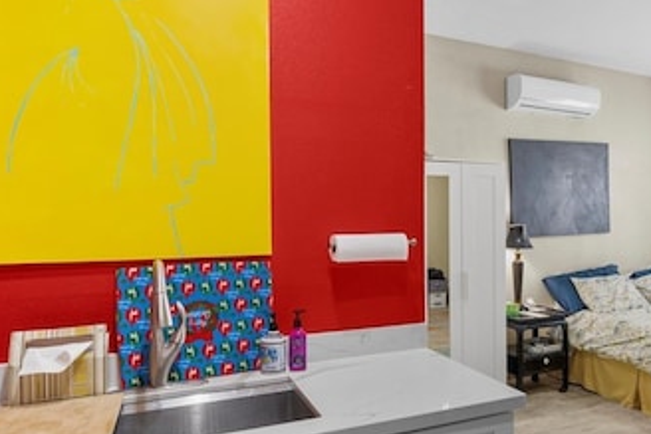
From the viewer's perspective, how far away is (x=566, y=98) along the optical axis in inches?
179

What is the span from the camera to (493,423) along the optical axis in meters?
1.45

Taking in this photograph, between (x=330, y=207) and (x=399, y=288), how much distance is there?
0.40 m

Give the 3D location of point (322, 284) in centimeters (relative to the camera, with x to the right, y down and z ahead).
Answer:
(1, 23, 198)

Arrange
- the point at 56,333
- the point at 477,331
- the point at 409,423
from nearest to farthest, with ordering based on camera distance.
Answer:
1. the point at 409,423
2. the point at 56,333
3. the point at 477,331

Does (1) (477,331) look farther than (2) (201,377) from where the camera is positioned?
Yes

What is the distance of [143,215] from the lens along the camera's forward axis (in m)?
1.82

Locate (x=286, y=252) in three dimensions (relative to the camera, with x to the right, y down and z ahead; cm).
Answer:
(-11, 12, 195)

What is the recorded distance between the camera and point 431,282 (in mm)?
3933

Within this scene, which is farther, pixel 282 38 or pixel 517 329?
pixel 517 329

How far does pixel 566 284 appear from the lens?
461 centimetres

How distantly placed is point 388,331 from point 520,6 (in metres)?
2.70

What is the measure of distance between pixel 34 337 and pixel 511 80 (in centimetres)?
393

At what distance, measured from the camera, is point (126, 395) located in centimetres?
171

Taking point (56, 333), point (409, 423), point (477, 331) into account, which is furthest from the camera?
point (477, 331)

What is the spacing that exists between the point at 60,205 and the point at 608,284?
4.22m

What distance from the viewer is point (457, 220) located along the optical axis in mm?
3977

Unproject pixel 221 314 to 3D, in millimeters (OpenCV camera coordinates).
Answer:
(-304, 305, 1857)

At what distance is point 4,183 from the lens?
1.73 meters

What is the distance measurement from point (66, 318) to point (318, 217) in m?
0.78

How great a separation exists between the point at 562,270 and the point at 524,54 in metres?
1.98

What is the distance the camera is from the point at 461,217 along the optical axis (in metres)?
4.00

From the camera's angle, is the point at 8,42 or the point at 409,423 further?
the point at 8,42
